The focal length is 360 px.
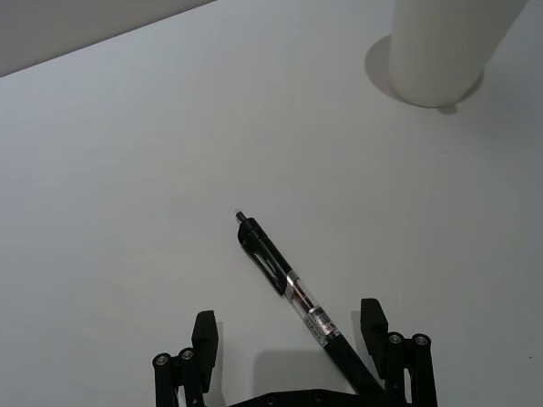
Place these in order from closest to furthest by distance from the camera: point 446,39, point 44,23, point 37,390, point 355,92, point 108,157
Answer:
point 37,390 → point 446,39 → point 108,157 → point 355,92 → point 44,23

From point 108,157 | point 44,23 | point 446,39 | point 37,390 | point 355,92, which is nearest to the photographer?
point 37,390

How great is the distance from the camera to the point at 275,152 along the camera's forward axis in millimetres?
249

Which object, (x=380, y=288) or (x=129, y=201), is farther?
(x=129, y=201)

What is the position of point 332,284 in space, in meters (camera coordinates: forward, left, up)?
(0.205, -0.035, -0.046)

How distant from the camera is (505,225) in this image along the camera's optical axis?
220 mm

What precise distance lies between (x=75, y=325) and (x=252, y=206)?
12.1cm

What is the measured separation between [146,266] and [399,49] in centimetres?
21.7

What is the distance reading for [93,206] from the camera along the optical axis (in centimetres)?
23.1

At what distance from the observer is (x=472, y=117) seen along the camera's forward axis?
0.259 m

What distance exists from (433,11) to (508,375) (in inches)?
7.84

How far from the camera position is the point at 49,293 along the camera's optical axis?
0.676 ft

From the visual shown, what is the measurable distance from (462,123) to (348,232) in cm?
12.4

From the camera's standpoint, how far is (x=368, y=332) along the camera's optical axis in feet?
0.542

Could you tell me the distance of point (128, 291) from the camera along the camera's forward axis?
0.206 meters

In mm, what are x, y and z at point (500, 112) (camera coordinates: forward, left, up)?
(261, -169, 67)

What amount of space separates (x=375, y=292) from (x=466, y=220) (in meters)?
0.076

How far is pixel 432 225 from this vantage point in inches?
8.71

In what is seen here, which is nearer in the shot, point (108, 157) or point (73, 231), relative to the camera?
point (73, 231)

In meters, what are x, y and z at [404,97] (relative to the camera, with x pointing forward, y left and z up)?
(0.267, -0.100, 0.080)

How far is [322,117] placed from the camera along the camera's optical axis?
263mm

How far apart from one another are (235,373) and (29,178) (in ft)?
0.613
